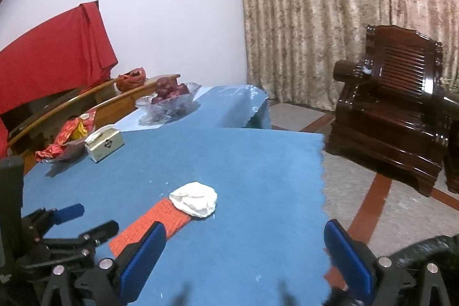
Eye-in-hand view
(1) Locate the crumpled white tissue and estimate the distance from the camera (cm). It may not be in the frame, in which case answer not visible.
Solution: column 195, row 199, 26.4 centimeters
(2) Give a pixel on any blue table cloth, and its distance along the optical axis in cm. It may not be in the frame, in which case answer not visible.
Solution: column 245, row 171, 36.3 centimeters
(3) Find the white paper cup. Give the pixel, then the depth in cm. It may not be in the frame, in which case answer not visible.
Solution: not visible
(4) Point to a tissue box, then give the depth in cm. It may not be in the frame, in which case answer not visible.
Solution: column 105, row 143, 47.6 centimeters
